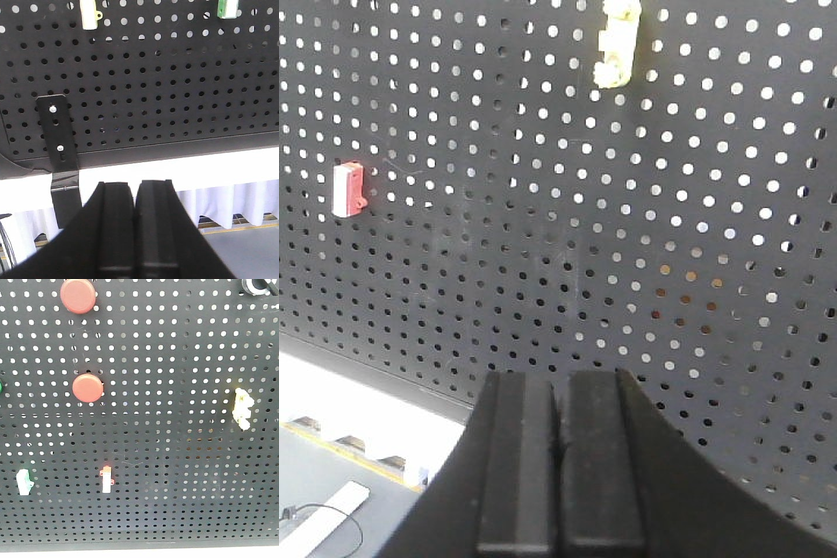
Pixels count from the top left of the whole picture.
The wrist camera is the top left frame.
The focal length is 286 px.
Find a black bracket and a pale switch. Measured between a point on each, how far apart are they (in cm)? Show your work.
Black bracket: pixel (58, 142), depth: about 31.2 cm
Pale switch: pixel (89, 14), depth: about 25.2 cm
Gap across the image: about 12.4 cm
Depth gap = 31.2 - 25.2 = 6.0 cm
Distance = sqrt(gap across the image^2 + depth gap^2) = sqrt(12.4^2 + 6.0^2) = 13.8 cm
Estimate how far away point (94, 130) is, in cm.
31.6
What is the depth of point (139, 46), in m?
0.282
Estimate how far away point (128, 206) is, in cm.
9.4
